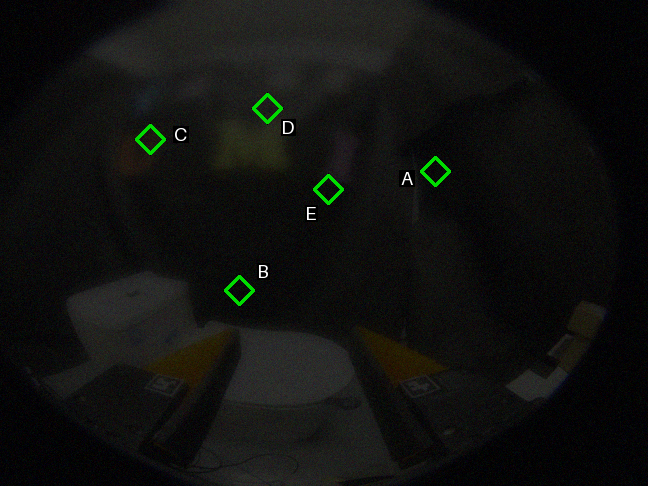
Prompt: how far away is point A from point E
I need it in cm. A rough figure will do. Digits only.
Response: 54

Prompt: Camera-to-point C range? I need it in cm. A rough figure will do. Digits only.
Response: 83

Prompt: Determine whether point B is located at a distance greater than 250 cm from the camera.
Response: No

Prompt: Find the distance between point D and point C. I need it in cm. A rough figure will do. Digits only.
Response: 75

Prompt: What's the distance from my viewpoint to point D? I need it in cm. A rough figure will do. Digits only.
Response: 93

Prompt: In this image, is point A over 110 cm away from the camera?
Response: No

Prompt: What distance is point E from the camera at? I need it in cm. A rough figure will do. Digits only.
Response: 107

